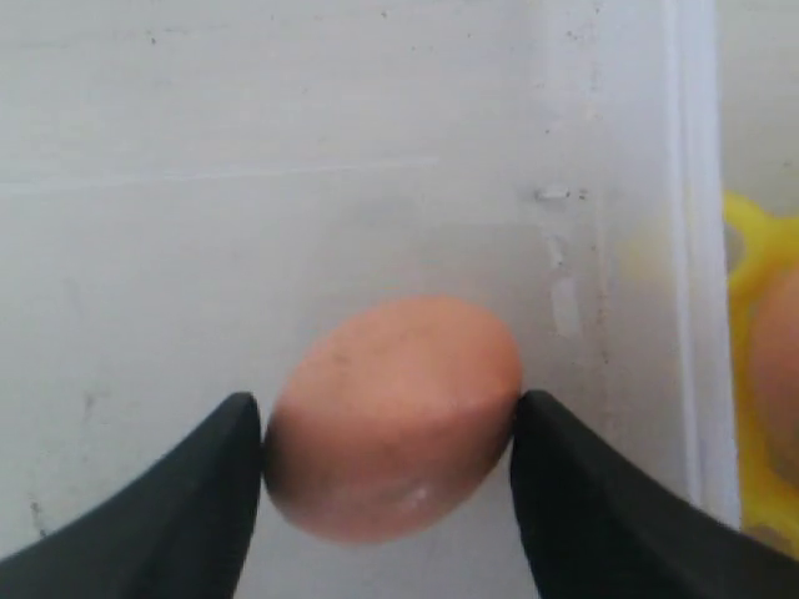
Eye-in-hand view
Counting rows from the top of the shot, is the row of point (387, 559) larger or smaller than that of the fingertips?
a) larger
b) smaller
a
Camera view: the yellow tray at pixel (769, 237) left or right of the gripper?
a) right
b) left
a
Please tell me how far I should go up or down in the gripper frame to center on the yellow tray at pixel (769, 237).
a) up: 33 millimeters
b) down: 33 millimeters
a
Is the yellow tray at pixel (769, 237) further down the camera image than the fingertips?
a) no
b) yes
a
